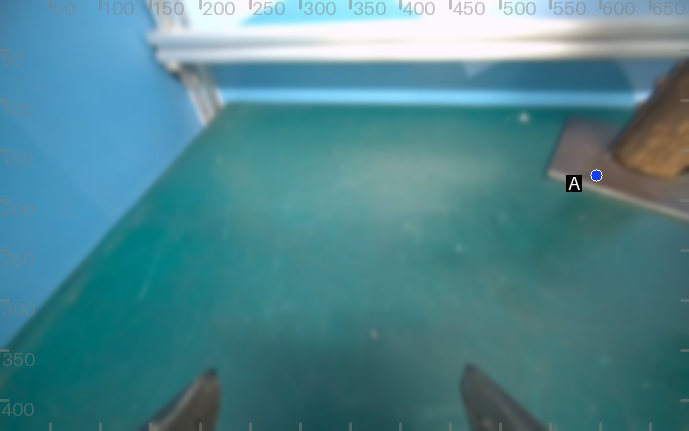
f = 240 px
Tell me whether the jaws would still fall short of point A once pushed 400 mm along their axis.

no

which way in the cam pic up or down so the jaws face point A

Move the hand up.

